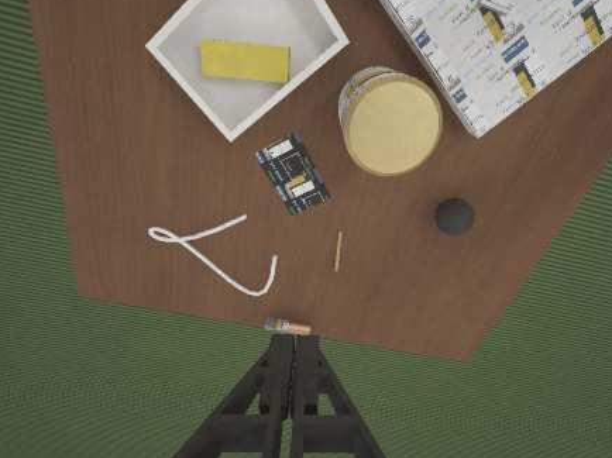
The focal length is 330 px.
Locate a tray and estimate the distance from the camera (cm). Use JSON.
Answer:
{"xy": [247, 19], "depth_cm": 30.5}

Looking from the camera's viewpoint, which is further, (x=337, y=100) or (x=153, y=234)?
(x=153, y=234)

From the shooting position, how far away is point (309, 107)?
34.2cm

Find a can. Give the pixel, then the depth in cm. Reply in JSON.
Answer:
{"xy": [388, 120], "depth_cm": 23.8}

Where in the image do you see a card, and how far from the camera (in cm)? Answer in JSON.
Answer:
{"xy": [292, 174], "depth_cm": 37.7}

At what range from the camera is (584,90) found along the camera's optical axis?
12.57 inches

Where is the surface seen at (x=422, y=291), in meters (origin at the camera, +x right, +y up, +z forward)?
(0.165, -0.088, 0.452)

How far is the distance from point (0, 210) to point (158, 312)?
78.5 centimetres

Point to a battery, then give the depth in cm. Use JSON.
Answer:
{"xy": [286, 326], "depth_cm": 47.3}

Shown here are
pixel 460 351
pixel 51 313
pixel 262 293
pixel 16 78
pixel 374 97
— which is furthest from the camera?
pixel 51 313

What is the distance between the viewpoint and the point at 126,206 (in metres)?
0.41

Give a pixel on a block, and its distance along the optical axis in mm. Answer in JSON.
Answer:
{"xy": [246, 61], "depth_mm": 305}

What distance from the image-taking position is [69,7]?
31.2 centimetres

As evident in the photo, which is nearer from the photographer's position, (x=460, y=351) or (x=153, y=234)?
(x=153, y=234)

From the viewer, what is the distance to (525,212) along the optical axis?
0.39 meters

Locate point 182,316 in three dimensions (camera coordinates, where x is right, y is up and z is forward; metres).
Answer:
(-0.646, -0.460, 1.751)

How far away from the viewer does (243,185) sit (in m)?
0.39

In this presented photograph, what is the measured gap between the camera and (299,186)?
0.38 meters

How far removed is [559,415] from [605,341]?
2.323 feet

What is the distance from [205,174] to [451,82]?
273 mm

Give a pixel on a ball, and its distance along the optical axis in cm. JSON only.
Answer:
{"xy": [454, 216], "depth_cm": 35.0}

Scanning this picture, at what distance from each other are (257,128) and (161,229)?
0.18m

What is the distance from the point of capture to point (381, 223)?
403mm
